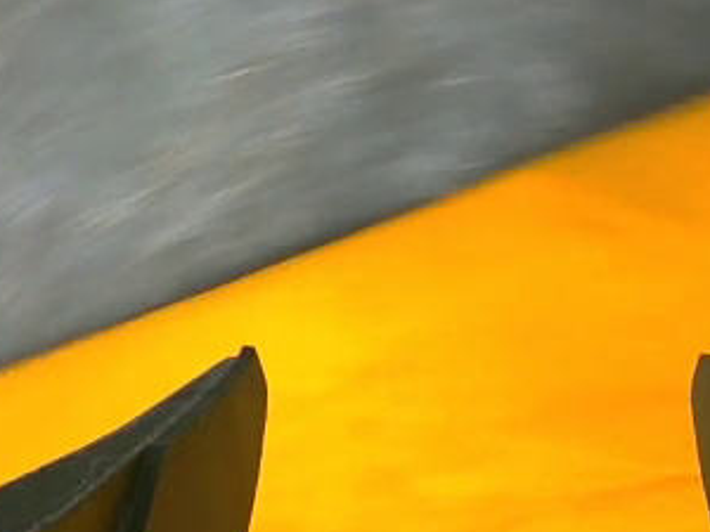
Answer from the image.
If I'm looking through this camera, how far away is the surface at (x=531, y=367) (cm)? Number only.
23.6

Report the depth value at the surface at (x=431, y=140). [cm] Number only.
23.9

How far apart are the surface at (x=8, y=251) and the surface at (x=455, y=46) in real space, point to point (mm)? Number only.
165

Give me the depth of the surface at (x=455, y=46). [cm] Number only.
23.0

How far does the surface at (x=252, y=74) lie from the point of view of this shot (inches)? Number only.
10.1

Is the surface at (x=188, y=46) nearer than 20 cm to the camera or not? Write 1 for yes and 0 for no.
0

